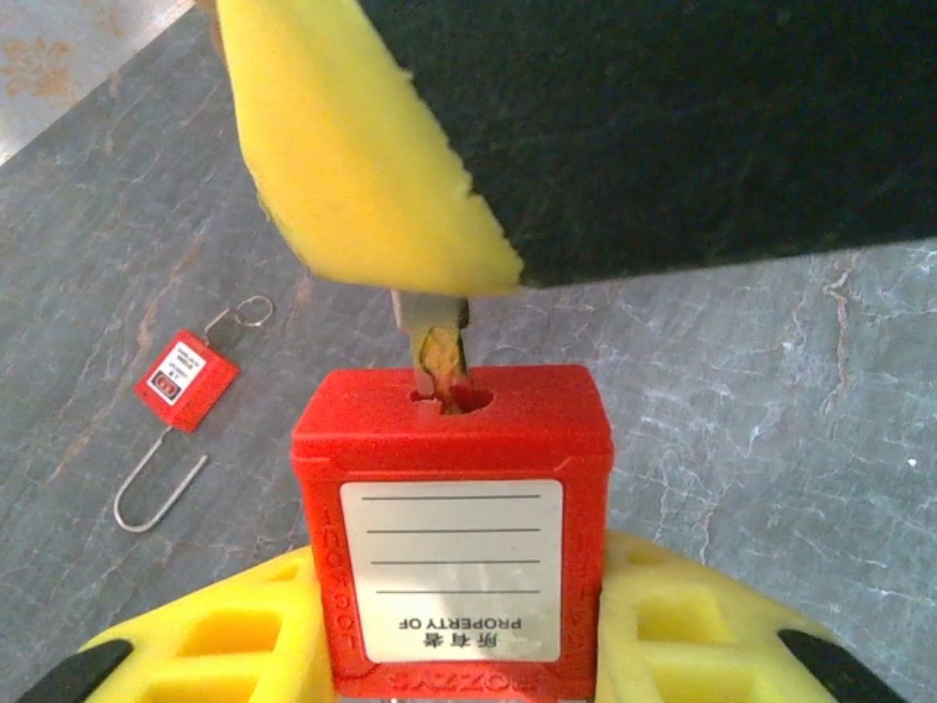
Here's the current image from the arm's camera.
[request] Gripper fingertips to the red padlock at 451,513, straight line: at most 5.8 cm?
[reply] Yes.
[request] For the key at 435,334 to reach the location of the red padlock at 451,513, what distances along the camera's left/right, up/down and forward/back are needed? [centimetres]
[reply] 0.2 right, then 2.1 down, then 0.2 back
